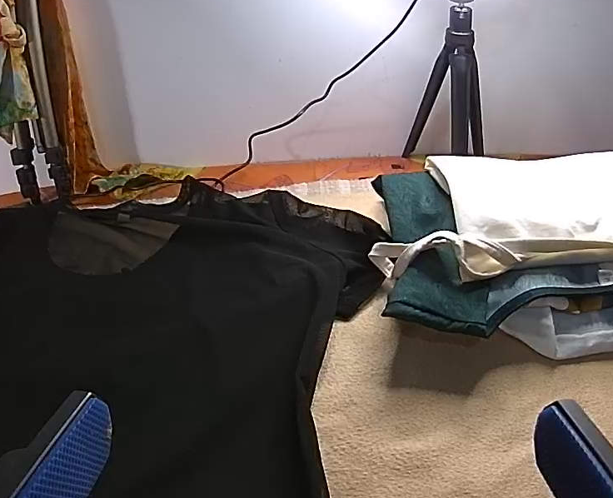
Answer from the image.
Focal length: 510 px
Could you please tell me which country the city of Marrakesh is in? Marrakesh is in Morocco.
Find the distance between the spot near (x=482, y=478) and the camera. Report lengths in centimetres. The spot near (x=482, y=478) sits about 24.8 centimeters away.
how far away is the surface at (x=553, y=179) from the black shirt near (x=149, y=395)
Report lengths in centimetres. About 35.9 centimeters.
Who is nearer to the camera, the spot near (x=37, y=27) or the black shirt near (x=149, y=395)? The black shirt is closest.
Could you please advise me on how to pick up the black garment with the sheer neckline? Grip it gently by the thicker opaque fabric so that the delicate sheer part isn't snagged or torn.
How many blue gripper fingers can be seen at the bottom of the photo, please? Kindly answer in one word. Two
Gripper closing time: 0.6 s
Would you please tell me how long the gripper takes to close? 0.6 seconds
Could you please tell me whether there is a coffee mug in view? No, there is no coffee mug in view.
